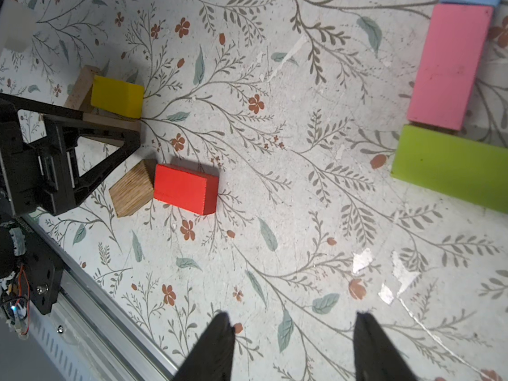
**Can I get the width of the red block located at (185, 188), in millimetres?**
32 millimetres

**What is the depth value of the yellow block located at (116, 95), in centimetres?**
28.9 centimetres

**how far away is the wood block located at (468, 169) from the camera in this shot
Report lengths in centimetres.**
15.9 centimetres

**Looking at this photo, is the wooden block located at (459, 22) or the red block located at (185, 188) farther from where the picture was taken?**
The red block

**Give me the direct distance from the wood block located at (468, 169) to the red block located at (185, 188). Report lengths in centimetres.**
20.4 centimetres

